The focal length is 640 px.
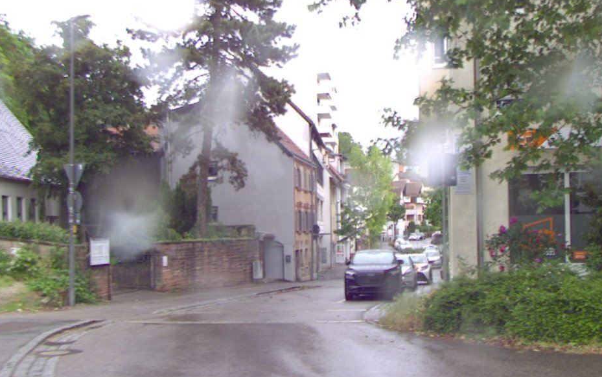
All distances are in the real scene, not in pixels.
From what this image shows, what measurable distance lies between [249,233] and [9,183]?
485 inches

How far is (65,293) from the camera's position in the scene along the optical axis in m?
18.0

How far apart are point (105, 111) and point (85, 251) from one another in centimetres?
1305

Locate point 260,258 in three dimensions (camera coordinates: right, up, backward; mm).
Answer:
(-2252, -3737, -35260)

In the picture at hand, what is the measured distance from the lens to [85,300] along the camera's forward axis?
19052 mm

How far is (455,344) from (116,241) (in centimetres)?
1886

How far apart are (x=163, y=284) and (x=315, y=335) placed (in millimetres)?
14575

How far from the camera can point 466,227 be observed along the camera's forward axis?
17365 mm

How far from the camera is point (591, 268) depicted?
33.5ft

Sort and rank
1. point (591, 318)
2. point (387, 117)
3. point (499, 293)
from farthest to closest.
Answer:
point (387, 117) > point (499, 293) > point (591, 318)

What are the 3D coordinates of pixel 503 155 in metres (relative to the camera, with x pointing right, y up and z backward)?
(5.46, 0.84, -17.48)

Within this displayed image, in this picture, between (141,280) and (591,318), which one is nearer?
(591,318)

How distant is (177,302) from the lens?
19171mm

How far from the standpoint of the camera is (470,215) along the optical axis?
17371 mm

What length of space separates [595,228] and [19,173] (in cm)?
2984

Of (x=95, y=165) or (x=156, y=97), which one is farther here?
(x=95, y=165)

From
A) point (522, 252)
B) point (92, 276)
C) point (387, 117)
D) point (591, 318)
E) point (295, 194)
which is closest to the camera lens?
point (591, 318)

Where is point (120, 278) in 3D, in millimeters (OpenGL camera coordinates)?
(-7248, -3483, -25596)

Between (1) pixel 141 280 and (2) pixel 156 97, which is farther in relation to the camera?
(2) pixel 156 97

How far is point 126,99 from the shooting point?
3260 cm

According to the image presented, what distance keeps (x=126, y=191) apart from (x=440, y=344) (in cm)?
3085

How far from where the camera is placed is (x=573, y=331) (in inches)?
356

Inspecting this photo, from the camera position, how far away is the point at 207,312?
16.2m
